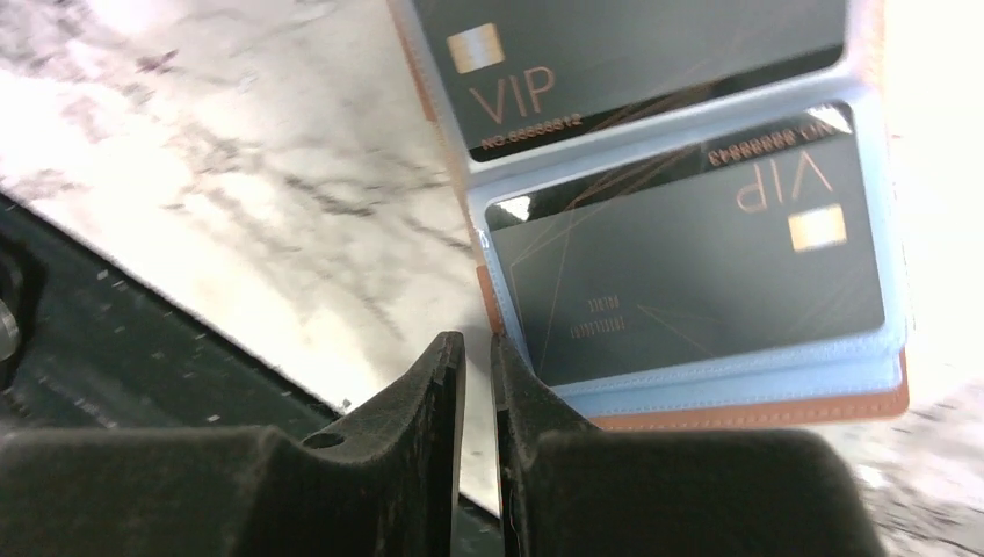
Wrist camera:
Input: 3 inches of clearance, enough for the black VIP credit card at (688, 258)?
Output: yes
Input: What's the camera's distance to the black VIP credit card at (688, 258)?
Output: I'd say 4.7 inches.
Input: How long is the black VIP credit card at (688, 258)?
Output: 3.3 inches, roughly.
